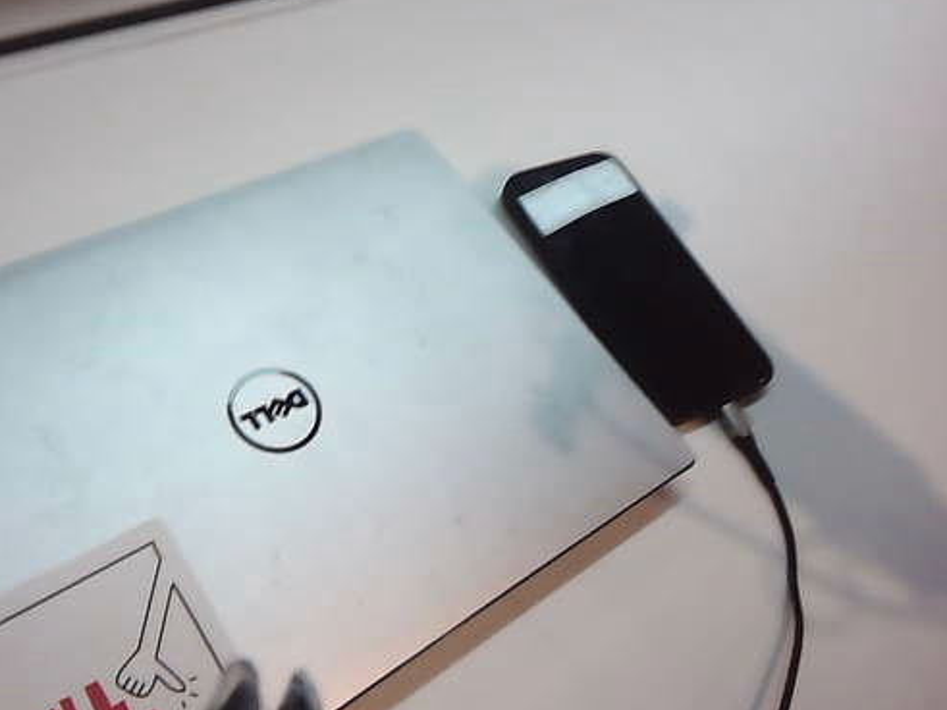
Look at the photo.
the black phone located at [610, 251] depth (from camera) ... 18.4 inches
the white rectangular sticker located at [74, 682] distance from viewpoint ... 11.7 inches
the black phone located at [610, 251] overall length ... 6.4 inches
